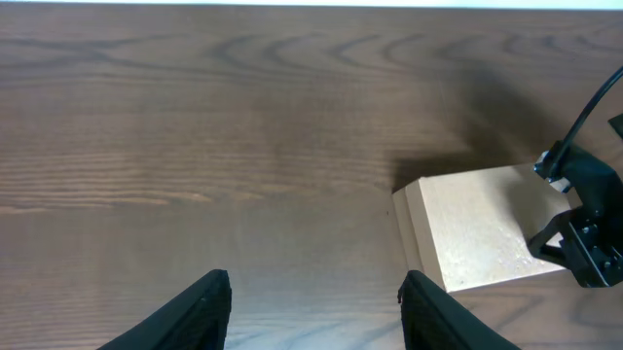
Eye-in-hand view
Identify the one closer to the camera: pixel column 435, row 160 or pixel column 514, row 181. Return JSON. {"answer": "pixel column 514, row 181"}
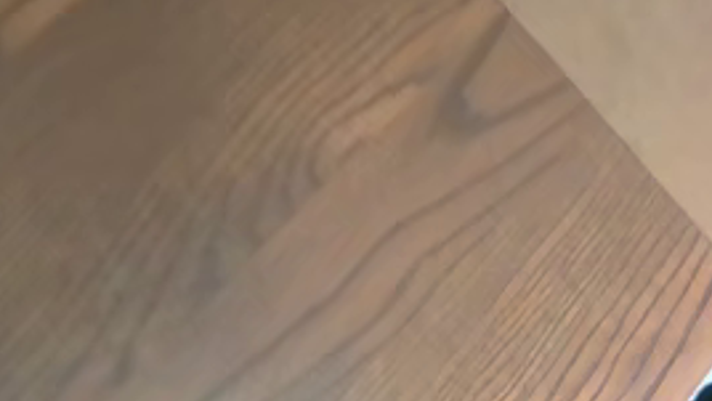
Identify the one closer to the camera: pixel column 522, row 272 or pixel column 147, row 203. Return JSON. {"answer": "pixel column 147, row 203"}
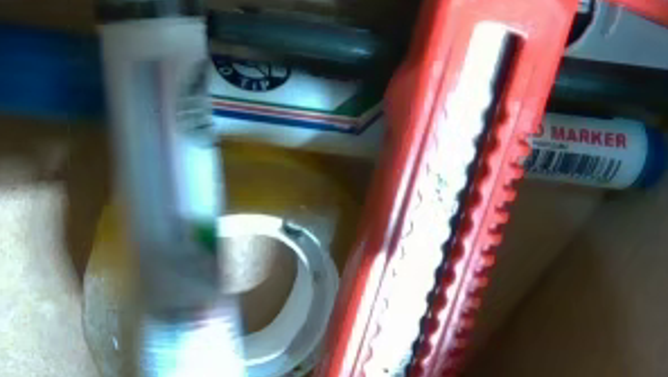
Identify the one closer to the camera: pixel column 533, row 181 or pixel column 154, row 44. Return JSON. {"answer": "pixel column 154, row 44"}
